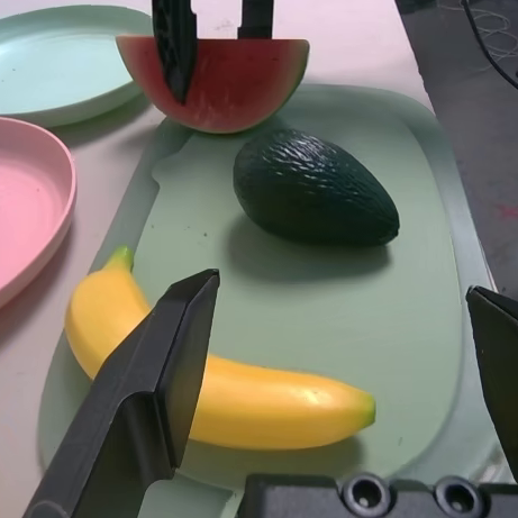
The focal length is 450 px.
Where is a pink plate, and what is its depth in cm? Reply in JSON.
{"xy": [10, 172], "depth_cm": 30.8}
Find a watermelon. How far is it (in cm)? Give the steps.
Position in the image: (245, 78)
Opposite edges: (210, 131), (213, 39)
Size in pixels = √((213 - 210)² + (131 - 39)²) = 92 px
Real size ≈ 6.0 cm
Distance = focal length × real size / size in pixels = 450 × 6.0 / 92 = 29.3 cm
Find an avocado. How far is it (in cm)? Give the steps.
Position in the image: (302, 189)
Opposite edges: (235, 162), (398, 225)
Size in pixels = √((398 - 235)² + (225 - 162)²) = 175 px
Real size ≈ 9.4 cm
Distance = focal length × real size / size in pixels = 450 × 9.4 / 175 = 24.2 cm
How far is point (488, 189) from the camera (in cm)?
129.6
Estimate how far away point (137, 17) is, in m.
0.414
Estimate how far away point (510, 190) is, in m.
1.285
